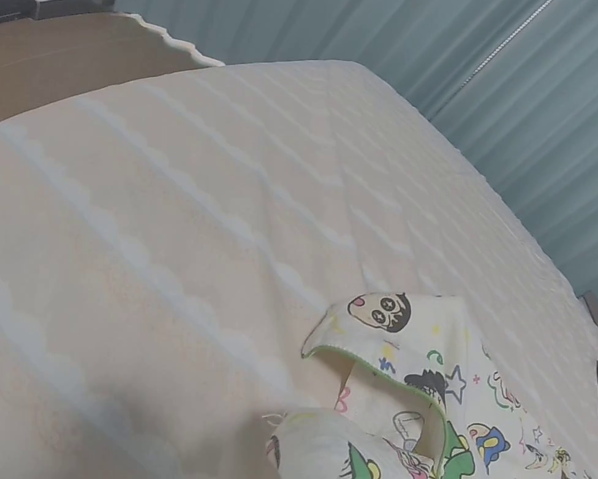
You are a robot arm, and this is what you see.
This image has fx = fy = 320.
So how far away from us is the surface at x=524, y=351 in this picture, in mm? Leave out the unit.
395
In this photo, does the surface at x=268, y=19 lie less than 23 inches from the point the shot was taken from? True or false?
False
